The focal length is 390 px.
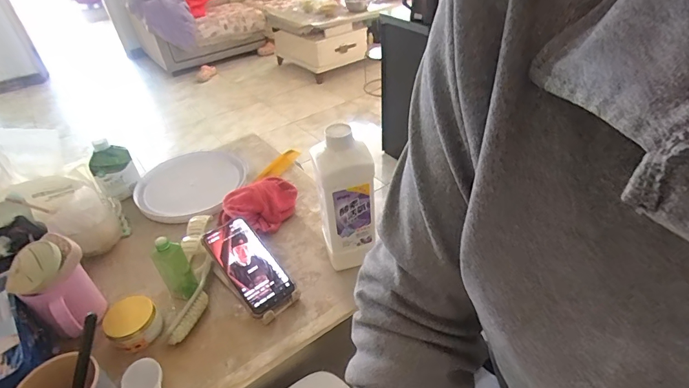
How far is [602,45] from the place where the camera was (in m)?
0.147

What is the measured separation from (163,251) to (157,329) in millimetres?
119

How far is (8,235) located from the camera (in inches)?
24.75

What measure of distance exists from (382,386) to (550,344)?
0.429 feet

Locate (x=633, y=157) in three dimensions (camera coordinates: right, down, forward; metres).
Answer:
(0.127, -0.016, 0.173)

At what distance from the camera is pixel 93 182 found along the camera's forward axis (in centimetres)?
78.5

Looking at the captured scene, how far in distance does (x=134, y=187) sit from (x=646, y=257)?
0.874 metres

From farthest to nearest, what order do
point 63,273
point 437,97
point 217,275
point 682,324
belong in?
point 217,275, point 63,273, point 437,97, point 682,324

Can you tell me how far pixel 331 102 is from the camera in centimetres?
283.0

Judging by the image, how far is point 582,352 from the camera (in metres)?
0.190

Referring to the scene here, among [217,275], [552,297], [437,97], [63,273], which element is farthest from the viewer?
[217,275]

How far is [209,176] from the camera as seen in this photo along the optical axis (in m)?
0.890

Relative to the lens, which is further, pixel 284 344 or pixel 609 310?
pixel 284 344

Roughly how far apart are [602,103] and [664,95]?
0.020 metres

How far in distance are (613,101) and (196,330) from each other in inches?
22.86

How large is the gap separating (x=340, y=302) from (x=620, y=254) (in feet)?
1.503

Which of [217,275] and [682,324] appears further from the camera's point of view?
[217,275]

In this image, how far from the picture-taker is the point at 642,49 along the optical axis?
0.445 feet

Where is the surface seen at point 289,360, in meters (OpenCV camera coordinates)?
(-0.075, 0.227, 0.537)

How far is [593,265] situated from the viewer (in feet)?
0.615

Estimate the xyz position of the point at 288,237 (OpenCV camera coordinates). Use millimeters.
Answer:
(-102, 78, 717)

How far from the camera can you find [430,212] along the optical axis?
0.861 ft
